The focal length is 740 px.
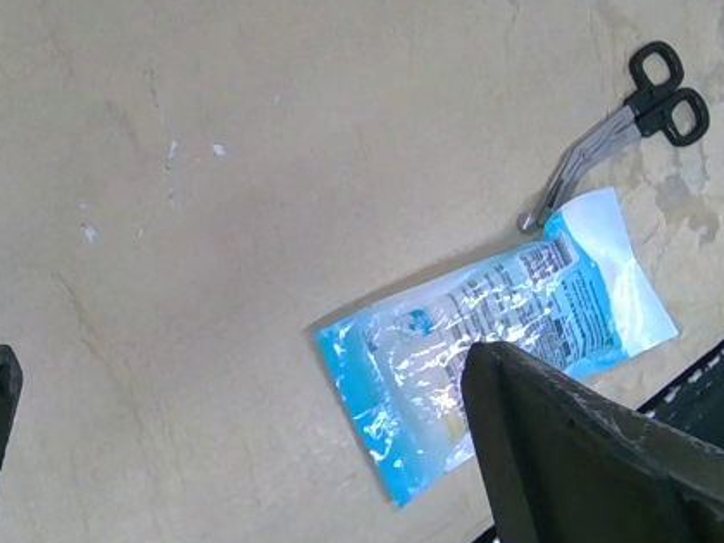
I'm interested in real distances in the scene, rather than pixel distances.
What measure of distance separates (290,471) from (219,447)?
3.6 centimetres

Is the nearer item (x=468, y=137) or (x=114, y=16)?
(x=114, y=16)

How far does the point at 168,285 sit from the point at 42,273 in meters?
0.055

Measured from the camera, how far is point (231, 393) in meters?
0.341

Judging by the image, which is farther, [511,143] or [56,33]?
[511,143]

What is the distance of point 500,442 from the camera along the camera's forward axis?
0.467 ft

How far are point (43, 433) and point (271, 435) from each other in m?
0.101

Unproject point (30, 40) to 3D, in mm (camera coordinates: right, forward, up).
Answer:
(-149, 315, 104)

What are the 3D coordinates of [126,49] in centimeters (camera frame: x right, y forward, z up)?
(-11.0, 33.0, 10.3)

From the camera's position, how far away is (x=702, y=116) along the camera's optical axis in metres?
0.444

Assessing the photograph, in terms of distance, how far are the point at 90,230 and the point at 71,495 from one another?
116 millimetres

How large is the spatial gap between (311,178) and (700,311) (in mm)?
240

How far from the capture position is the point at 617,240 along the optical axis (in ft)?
1.298

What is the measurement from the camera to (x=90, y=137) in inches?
12.71

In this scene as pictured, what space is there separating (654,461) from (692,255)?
0.379 metres

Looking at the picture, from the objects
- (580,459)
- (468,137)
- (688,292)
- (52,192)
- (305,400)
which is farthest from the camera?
(688,292)

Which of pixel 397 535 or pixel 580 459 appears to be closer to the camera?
pixel 580 459

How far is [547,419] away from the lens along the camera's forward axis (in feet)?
0.397

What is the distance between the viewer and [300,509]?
13.78 inches

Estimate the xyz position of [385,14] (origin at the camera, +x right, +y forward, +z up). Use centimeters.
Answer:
(1.1, 37.9, 13.2)

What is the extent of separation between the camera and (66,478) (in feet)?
1.028

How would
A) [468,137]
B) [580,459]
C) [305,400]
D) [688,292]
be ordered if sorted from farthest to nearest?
[688,292], [468,137], [305,400], [580,459]

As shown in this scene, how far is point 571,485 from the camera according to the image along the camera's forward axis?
0.113m
